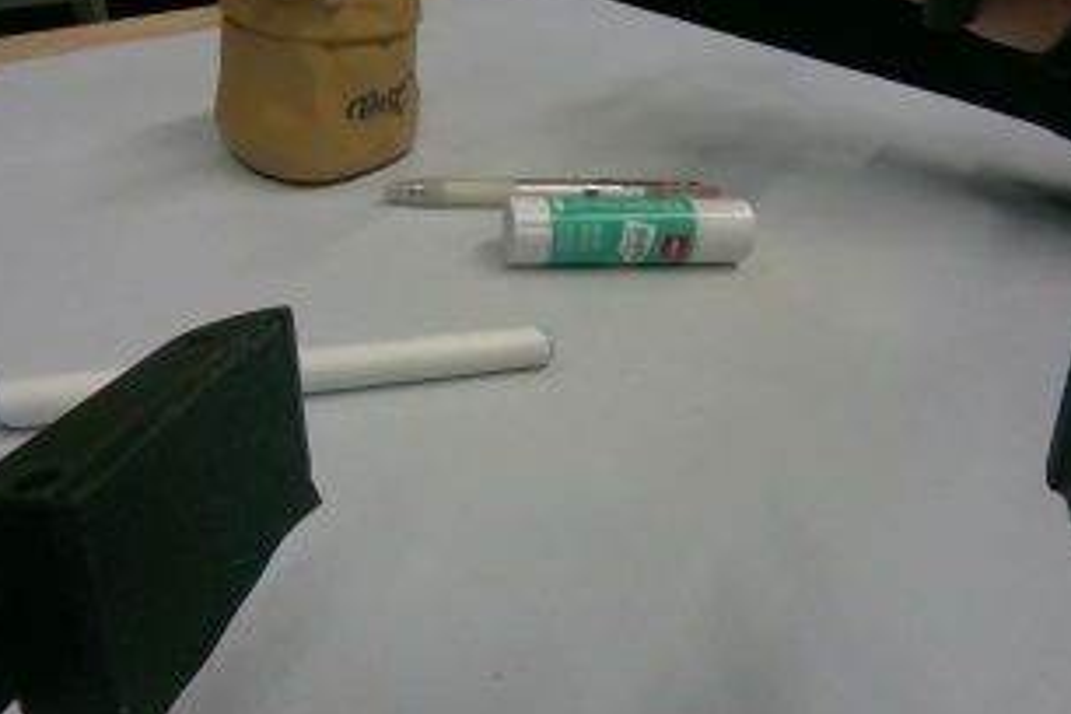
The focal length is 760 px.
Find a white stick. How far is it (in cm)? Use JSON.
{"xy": [29, 404], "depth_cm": 18.6}
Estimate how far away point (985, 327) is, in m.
0.301
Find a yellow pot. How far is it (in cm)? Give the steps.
Location: (320, 89)
Edge pixels: (222, 66), (414, 66)
Apparent span = 414 − 222 = 192 px
Physical span ≈ 7.4 cm
Distance = focal length × physical span / apparent span = 760 × 7.4 / 192 = 29.3 cm
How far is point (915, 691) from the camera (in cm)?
16.9
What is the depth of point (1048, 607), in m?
0.193
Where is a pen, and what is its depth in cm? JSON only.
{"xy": [432, 194], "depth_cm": 31.5}
